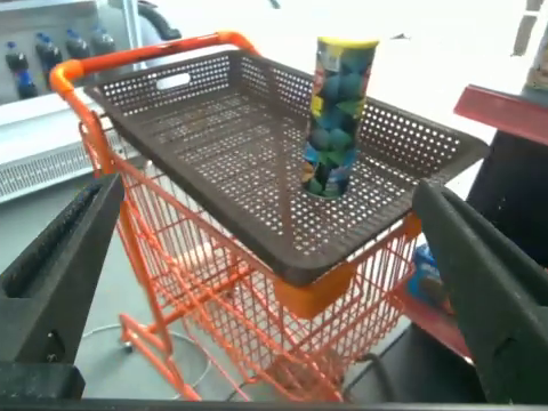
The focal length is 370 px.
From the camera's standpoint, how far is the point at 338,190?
0.521 meters

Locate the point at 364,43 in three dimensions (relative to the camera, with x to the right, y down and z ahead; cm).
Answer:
(9.3, -16.7, 39.6)

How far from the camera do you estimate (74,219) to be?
0.099m

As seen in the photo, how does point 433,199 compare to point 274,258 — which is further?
point 274,258

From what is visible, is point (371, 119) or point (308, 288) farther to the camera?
point (371, 119)

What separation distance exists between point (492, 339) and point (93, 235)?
0.338 ft

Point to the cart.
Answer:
(182, 274)

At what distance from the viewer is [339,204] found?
524 millimetres

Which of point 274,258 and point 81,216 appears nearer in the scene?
point 81,216

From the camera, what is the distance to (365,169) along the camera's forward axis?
0.588 meters

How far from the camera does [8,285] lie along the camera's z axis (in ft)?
0.247

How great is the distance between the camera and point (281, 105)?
2.287 feet

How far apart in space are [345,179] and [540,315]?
1.437 ft

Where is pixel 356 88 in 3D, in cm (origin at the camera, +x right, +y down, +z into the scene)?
(9.1, -13.1, 42.7)

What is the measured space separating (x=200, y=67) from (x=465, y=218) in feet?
2.199

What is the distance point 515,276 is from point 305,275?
10.87 inches

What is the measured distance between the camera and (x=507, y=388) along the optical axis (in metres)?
0.085

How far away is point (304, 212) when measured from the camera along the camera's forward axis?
1.673 ft
